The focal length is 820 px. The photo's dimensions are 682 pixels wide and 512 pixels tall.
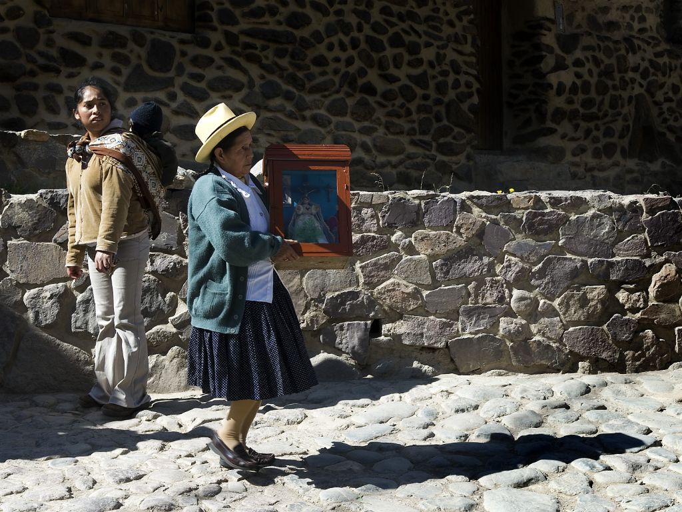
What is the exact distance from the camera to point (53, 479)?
315 centimetres

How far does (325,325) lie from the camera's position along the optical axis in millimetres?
4824

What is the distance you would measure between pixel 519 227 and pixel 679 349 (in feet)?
4.33

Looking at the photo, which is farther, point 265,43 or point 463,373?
point 265,43

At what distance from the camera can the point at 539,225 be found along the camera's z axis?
16.4 ft

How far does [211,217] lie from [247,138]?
0.38 metres

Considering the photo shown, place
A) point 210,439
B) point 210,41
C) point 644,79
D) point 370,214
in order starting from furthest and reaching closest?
point 644,79 > point 210,41 > point 370,214 > point 210,439

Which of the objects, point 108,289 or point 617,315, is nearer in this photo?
point 108,289

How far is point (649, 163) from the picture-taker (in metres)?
10.2

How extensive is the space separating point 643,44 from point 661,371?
20.8ft

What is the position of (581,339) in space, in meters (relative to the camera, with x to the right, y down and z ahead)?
(1.48, 0.51, 5.02)

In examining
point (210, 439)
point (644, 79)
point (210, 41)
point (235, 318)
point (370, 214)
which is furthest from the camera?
point (644, 79)

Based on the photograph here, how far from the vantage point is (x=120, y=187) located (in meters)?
3.86

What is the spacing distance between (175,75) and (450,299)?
3.20m

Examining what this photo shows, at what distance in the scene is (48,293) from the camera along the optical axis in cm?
441

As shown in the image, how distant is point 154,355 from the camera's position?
14.9 feet

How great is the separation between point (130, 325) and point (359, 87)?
4272 mm

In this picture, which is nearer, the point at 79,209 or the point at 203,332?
the point at 203,332

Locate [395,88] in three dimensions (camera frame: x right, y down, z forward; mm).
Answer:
(529, -1614, 7871)

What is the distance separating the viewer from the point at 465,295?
195 inches

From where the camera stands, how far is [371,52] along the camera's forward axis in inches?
303

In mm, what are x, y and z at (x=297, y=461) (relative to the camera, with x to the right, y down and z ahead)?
(-188, 884, 3516)

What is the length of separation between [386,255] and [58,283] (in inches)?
73.7
